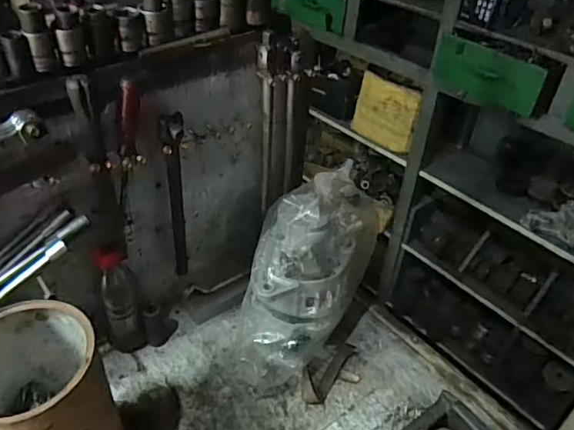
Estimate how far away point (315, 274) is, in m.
0.614
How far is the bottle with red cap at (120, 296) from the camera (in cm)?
68.9
